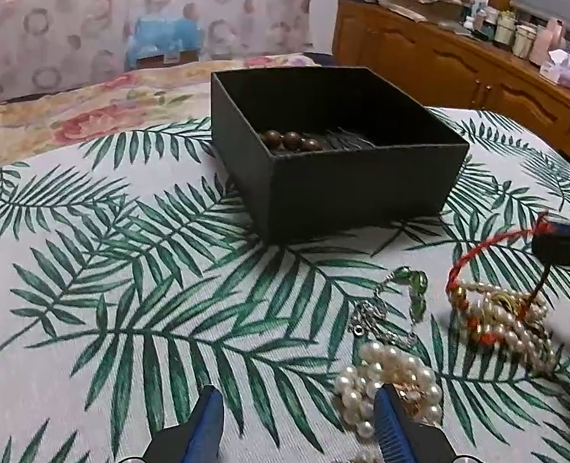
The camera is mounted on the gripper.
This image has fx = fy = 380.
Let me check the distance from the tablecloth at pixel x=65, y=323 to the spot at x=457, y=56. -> approximately 1637 millimeters
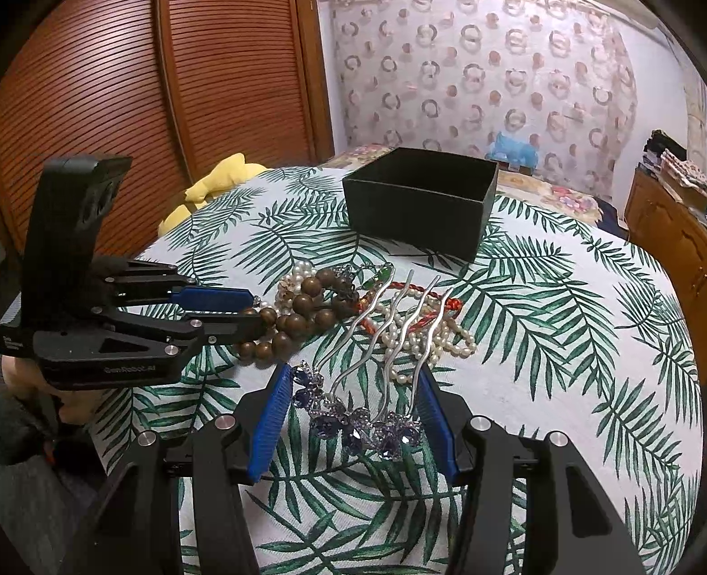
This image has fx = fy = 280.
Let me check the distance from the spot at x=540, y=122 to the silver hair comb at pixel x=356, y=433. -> approximately 2161 millimeters
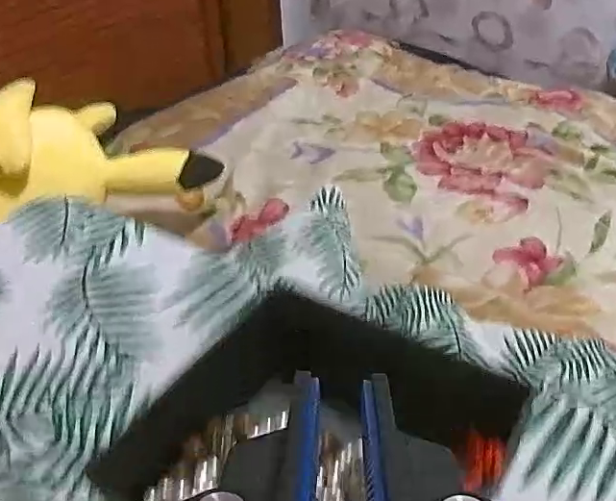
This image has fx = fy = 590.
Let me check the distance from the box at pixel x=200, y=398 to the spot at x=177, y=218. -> approximately 658 millimeters
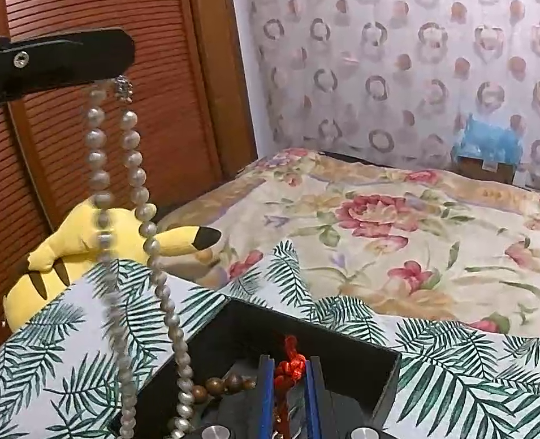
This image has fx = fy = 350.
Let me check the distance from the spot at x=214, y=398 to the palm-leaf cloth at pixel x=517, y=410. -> approximately 218 millimeters
